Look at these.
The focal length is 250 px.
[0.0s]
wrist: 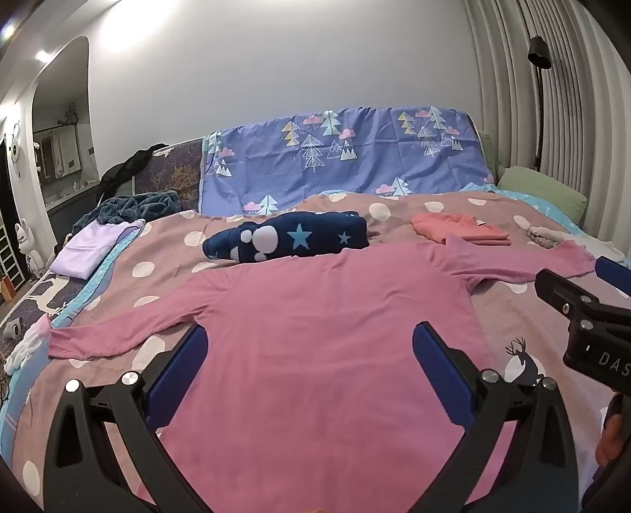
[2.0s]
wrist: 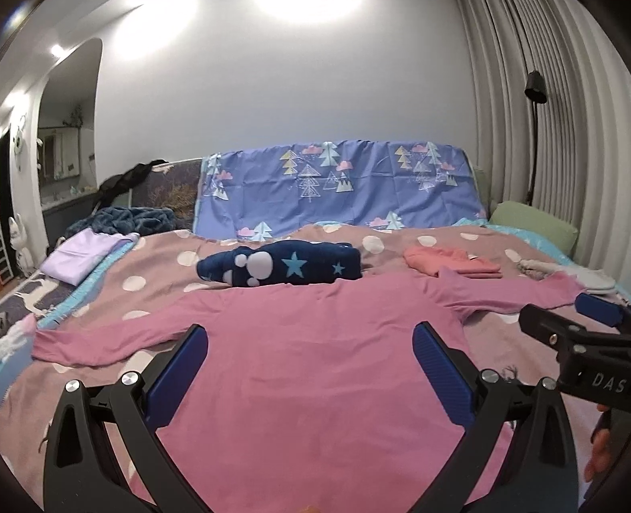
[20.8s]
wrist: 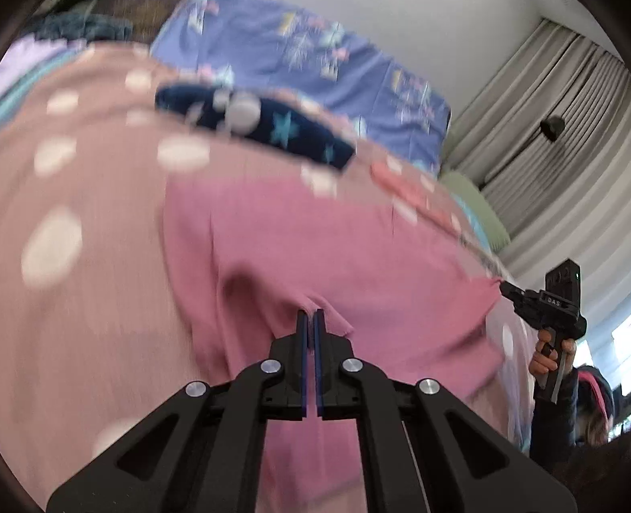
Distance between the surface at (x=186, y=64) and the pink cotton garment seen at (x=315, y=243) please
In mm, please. About 801 millimeters.
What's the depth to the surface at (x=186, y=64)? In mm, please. About 542 millimeters.
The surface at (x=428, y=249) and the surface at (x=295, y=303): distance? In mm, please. About 317 millimeters.
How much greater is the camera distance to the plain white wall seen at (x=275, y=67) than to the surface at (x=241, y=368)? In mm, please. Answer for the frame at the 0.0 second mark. About 802 millimeters.
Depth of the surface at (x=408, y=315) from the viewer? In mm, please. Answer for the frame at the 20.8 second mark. About 251 millimeters.
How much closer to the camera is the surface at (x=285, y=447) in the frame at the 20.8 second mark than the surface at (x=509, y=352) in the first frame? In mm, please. 102 millimeters.
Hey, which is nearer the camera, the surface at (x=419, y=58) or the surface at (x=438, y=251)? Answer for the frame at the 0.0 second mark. The surface at (x=438, y=251).
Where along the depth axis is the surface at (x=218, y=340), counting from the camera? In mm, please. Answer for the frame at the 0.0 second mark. About 308 millimeters.
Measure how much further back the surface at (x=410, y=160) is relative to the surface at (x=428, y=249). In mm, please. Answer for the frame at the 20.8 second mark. About 726 millimeters.
